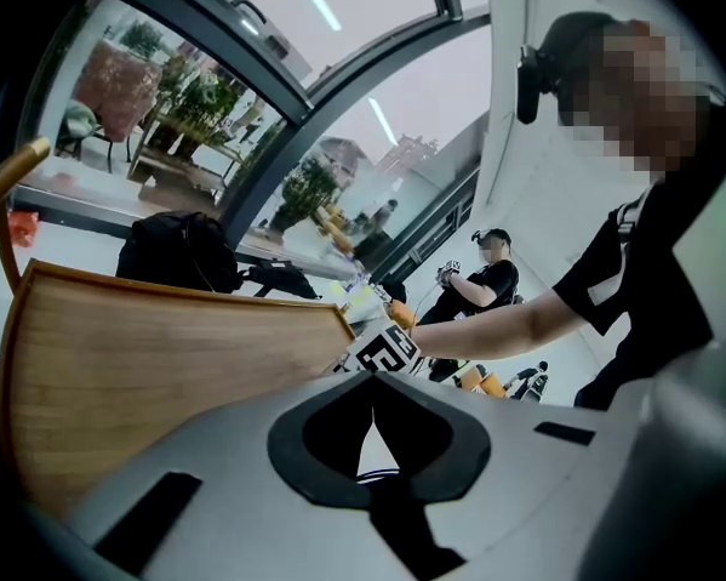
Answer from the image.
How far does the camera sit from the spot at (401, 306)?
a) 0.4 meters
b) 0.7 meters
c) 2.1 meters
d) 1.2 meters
c)
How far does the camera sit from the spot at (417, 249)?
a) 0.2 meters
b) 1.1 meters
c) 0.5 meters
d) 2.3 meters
d)
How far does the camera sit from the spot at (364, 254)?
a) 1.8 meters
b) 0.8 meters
a)
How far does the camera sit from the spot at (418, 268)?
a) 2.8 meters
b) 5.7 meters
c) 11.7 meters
a)
